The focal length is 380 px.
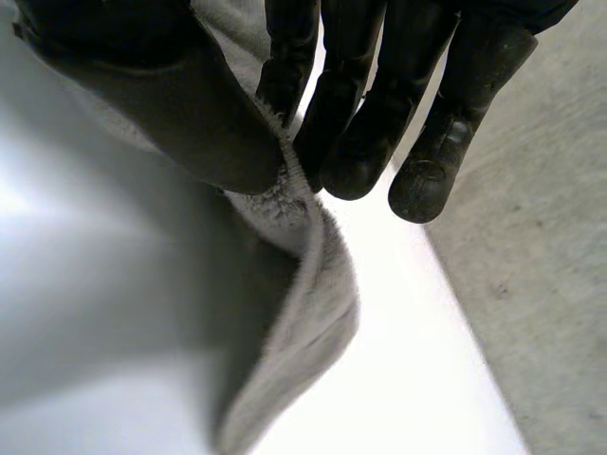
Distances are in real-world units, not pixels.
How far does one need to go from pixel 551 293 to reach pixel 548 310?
0.026 metres

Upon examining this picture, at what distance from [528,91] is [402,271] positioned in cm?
35.7

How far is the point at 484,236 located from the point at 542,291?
0.387 feet

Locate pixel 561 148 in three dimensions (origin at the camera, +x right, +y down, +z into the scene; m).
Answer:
(0.396, -0.115, 0.560)

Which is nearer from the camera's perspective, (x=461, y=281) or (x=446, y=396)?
(x=446, y=396)

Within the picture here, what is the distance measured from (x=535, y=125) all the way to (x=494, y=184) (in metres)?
0.107

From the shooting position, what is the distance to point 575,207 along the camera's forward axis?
54.7cm

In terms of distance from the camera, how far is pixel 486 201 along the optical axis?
62.2 cm

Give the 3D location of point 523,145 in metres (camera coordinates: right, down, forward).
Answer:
(0.356, -0.126, 0.591)

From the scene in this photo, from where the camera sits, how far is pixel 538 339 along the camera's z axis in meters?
0.568

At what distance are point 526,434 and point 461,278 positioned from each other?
0.254 m

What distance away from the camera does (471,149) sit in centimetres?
63.8

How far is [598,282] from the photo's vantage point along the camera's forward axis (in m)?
0.527

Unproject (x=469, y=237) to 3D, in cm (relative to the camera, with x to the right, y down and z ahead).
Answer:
(28.9, 2.2, 63.5)

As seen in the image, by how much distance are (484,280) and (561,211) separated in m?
0.155

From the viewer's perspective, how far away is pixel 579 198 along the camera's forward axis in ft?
1.788

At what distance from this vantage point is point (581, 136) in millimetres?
546

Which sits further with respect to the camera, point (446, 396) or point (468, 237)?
point (468, 237)

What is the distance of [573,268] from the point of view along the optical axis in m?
0.545

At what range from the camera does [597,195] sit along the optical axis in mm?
531
